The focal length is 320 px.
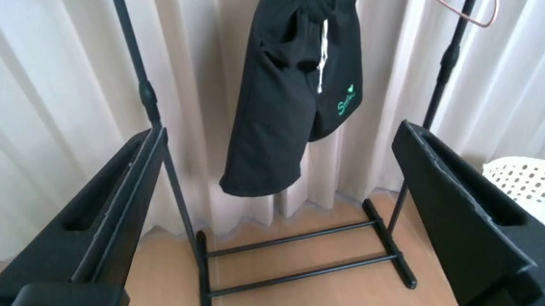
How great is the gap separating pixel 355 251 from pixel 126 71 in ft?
3.507

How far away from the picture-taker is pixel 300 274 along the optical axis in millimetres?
1225

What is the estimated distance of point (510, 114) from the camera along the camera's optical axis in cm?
131.6

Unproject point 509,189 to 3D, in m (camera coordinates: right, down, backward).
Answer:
(0.943, 0.144, -1.306)

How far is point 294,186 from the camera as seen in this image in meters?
1.272

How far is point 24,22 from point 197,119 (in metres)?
0.474

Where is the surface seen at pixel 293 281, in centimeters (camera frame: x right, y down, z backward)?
(7.6, 48.9, -121.7)

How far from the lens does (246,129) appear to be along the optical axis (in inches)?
23.37

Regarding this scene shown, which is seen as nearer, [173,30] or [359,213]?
[173,30]

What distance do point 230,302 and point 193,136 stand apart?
0.630 metres

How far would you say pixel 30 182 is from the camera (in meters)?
1.010

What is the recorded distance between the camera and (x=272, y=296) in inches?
46.21

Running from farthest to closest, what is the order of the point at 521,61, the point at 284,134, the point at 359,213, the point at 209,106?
the point at 359,213 > the point at 521,61 > the point at 209,106 > the point at 284,134

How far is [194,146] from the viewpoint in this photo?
1046 millimetres

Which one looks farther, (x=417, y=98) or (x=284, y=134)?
(x=417, y=98)

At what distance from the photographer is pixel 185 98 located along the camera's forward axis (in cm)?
91.6

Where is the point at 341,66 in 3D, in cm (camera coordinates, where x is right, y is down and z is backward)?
(18.1, -23.0, -84.9)

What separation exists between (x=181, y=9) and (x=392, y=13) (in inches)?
22.82

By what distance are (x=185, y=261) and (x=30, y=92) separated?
0.824m

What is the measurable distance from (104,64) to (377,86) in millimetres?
829

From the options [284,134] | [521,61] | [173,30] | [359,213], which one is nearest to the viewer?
[284,134]

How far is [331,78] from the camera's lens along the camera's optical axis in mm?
827

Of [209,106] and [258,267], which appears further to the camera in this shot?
[258,267]
